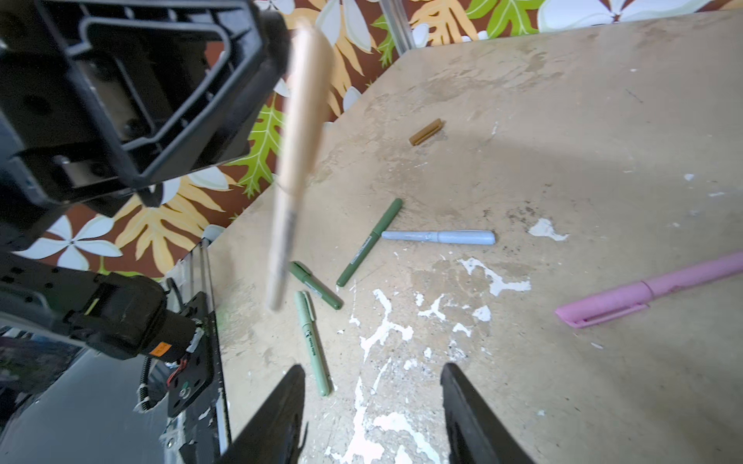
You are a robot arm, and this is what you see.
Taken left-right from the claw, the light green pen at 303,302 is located 8.6 cm left.
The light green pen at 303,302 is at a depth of 34.4 cm.
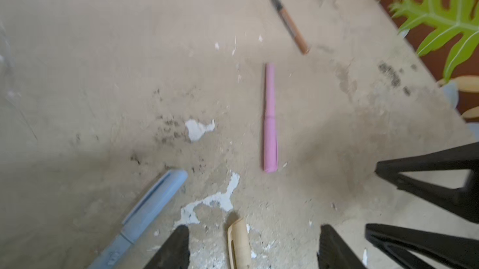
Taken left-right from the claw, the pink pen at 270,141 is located 1.9 cm right.
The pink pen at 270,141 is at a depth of 23.4 cm.
